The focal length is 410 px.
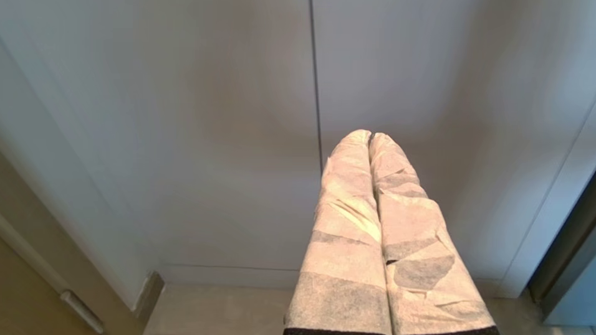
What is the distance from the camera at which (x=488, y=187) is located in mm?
796

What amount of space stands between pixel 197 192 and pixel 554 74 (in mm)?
731

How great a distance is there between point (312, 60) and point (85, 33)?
0.351 metres

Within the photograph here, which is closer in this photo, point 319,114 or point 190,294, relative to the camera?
point 319,114

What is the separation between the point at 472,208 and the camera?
0.849 meters

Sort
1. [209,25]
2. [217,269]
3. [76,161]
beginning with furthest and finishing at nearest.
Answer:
[217,269] > [76,161] > [209,25]

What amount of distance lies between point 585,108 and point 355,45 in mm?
406

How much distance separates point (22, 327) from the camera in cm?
76.0

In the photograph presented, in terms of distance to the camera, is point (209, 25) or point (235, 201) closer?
point (209, 25)

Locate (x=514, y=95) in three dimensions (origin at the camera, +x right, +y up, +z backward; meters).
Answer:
(0.360, 0.120, -0.640)

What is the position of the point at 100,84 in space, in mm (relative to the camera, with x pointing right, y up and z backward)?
(-336, 143, -719)

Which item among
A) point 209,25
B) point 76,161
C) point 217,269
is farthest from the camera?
point 217,269

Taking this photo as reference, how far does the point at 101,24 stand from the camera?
2.080 ft

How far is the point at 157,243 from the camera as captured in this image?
1095 millimetres

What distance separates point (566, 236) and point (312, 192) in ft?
1.996

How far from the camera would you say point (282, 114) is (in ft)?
2.393

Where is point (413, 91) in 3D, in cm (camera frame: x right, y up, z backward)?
(19.3, 12.8, -66.0)

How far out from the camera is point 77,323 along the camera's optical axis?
35.62 inches

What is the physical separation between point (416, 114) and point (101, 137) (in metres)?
0.599

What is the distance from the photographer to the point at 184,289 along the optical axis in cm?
124.5

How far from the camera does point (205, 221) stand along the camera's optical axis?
0.998m

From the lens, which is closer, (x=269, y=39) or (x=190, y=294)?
(x=269, y=39)

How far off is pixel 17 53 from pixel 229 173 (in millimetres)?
405
